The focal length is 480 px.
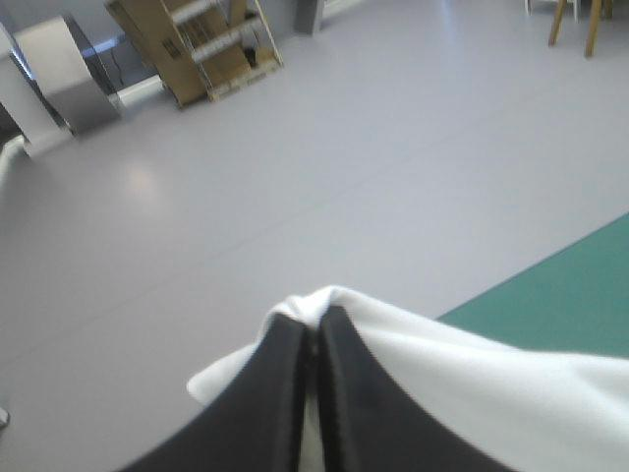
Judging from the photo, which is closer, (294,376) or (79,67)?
(294,376)

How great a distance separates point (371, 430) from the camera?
0.068 m

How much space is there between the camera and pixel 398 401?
3.00 inches

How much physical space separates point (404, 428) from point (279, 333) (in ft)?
0.120

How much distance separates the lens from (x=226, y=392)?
78 mm

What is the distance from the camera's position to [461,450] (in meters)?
0.063

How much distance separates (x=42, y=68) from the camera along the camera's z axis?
4245mm

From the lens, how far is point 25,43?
4.149 metres

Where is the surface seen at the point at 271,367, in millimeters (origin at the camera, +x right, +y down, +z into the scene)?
(-7, 28, 86)

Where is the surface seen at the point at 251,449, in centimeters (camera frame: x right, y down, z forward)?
(-0.8, 3.0, 6.2)

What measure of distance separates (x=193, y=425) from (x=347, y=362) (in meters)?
0.030

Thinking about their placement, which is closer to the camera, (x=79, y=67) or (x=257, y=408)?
(x=257, y=408)

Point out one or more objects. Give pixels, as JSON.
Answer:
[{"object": "plain grey floor", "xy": [343, 148]}]

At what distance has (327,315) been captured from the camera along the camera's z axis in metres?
0.108

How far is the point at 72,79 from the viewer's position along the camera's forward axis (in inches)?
170.09

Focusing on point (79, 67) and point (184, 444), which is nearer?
point (184, 444)

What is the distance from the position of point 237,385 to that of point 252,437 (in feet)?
0.051

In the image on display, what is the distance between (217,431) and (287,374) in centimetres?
1.9
